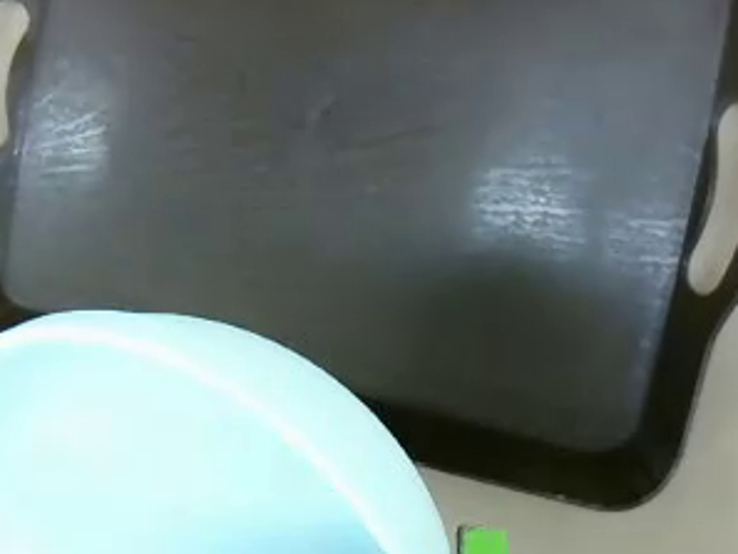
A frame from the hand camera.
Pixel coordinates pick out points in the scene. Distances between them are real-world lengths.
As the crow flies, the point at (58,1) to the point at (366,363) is 0.261 meters.
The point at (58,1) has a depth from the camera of 0.465 meters.
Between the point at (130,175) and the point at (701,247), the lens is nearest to the point at (701,247).
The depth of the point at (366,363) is 0.425 meters.
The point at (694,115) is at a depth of 0.374 meters.
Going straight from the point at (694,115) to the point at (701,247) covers 0.058 meters.
